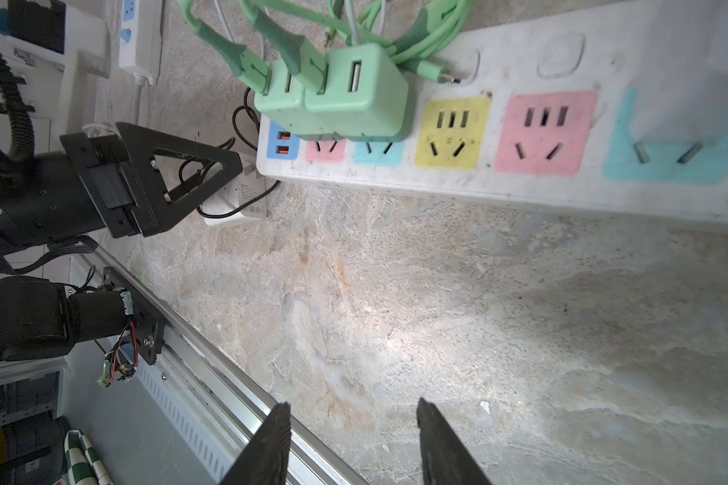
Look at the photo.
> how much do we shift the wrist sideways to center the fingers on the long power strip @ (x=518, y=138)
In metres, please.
Right by 0.081 m
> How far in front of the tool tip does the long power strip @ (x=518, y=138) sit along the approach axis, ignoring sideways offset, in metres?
0.080 m
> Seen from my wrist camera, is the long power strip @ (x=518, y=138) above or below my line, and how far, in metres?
Up by 0.078 m
